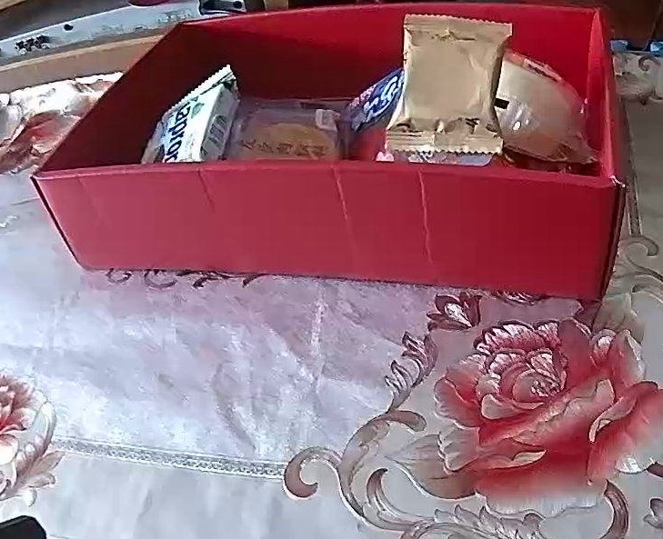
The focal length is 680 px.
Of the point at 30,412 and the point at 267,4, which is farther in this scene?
the point at 267,4

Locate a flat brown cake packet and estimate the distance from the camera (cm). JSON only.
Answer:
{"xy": [286, 134], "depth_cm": 35.2}

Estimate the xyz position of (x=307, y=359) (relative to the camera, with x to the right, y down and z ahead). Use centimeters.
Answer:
(-1.1, 4.0, 30.0)

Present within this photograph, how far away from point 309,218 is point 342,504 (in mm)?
128

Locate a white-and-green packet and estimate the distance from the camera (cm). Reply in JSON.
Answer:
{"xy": [201, 121], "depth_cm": 34.5}

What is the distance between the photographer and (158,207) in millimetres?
326

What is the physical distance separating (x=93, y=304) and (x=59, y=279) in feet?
0.129

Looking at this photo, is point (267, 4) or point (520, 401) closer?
point (520, 401)

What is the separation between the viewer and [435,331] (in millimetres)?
298

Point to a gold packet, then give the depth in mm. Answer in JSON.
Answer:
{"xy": [449, 90], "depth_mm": 300}

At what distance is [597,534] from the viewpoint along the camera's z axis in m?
0.218

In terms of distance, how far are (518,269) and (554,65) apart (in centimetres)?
18.1

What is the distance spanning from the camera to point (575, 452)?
244mm

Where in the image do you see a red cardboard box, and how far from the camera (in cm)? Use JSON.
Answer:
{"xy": [335, 219], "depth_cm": 30.3}

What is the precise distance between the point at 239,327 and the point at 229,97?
0.128m

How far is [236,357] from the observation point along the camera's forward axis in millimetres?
309

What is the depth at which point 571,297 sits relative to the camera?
29.8 cm

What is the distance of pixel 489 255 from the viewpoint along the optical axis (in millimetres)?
293

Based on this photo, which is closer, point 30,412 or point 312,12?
point 30,412

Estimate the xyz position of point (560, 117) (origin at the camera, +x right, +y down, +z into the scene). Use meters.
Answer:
(0.108, -0.078, 0.314)

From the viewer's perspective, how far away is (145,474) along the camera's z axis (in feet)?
0.891
